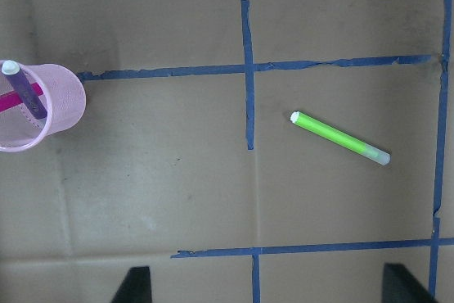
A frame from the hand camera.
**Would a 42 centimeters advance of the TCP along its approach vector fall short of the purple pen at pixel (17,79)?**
No.

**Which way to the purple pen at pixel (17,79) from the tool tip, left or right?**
Left.

